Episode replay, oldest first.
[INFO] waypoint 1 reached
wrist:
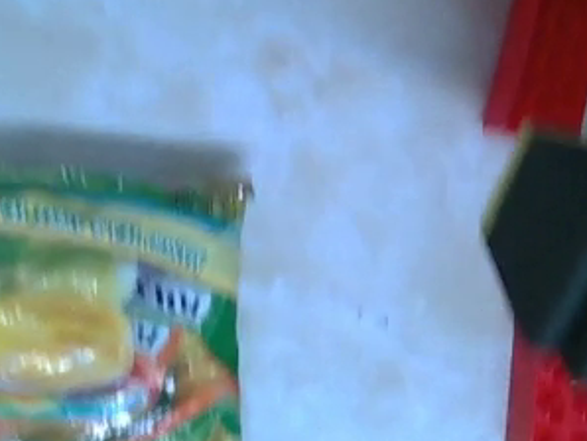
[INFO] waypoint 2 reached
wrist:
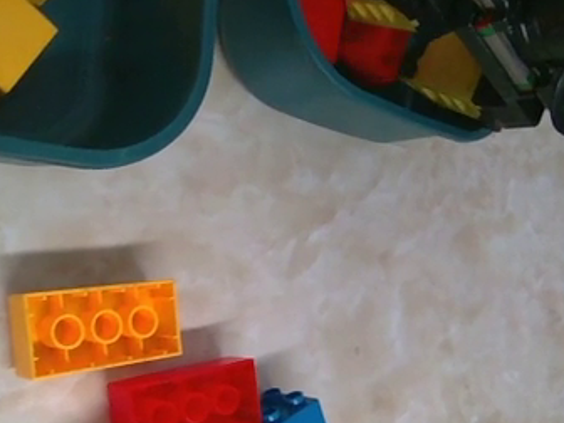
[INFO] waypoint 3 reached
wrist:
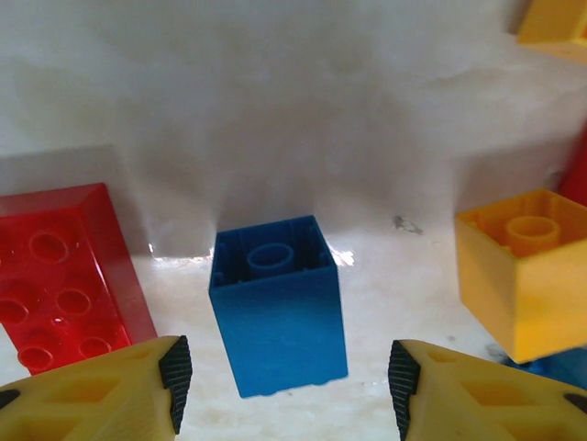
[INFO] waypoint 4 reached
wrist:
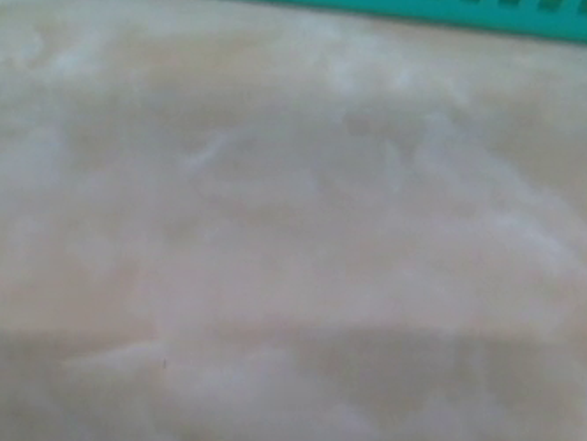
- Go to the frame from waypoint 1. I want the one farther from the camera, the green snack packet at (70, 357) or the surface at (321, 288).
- the surface at (321, 288)
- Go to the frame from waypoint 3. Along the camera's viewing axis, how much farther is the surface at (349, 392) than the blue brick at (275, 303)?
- 6.3 centimetres
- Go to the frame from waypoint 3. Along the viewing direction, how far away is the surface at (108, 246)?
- 9.9 centimetres
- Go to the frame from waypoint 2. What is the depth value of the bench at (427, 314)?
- 40.9 centimetres
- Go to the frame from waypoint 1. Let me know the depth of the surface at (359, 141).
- 29.7 centimetres
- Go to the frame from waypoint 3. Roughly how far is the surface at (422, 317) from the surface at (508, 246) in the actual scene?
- 4.6 centimetres
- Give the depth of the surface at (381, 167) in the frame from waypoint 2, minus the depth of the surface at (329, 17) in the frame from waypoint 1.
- 10.9 centimetres
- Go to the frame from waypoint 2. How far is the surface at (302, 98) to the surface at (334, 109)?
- 1.6 centimetres
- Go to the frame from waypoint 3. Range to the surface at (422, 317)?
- 13.8 centimetres
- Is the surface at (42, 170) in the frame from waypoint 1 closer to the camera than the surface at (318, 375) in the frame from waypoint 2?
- yes
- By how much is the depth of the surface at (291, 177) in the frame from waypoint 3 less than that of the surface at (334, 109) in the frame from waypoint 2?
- 21.2 centimetres
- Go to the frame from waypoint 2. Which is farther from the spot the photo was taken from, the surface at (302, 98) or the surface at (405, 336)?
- the surface at (405, 336)
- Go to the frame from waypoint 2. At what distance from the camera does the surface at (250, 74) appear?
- 32.0 centimetres
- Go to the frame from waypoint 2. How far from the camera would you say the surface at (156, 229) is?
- 29.3 centimetres
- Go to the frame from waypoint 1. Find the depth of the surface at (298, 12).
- 28.5 centimetres
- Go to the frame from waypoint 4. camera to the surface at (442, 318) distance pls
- 16.2 centimetres
